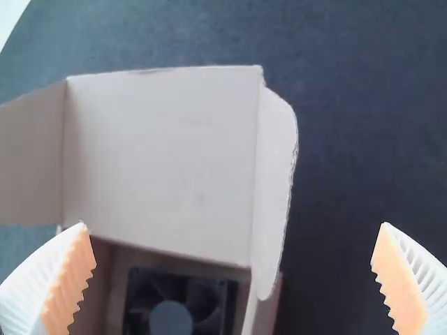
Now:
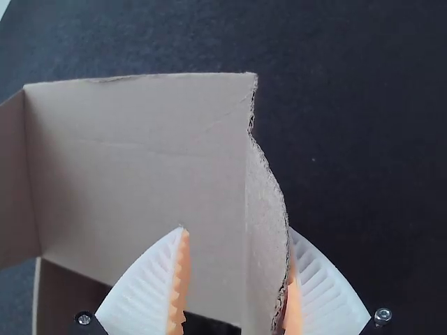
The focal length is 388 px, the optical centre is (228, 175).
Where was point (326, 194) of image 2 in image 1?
[305, 181]
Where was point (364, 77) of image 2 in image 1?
[336, 90]
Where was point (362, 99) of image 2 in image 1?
[333, 107]
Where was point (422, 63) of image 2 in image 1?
[384, 78]
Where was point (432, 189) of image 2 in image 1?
[394, 175]
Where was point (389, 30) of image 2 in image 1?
[357, 52]
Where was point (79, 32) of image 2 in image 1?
[89, 51]
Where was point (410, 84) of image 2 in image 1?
[373, 95]
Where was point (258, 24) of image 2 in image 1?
[249, 49]
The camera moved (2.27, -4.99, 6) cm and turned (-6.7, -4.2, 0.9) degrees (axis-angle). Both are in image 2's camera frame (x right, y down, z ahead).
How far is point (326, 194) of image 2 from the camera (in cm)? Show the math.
Match in image 1: (305, 181)
Lens distortion: small
With the camera's turn undone = (305, 181) rotated by (6.7, 4.2, -0.9) degrees = (335, 134)
Parallax in y = 134 - 194 = -60 px
Pixels from centre = 134 - 175 = -41 px
Depth = (focal length * move down - pixels from centre * move ahead) / parallax = (388 * (-4.99) - (-41) * 6) / (-60) = (-1936.12 - (-246)) / (-60) = -1690.12 / (-60) = 28.2 cm
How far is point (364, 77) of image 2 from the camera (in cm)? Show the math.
Match in image 1: (336, 90)
Lens distortion: too large to triangulate
Depth ~ 28.5 cm
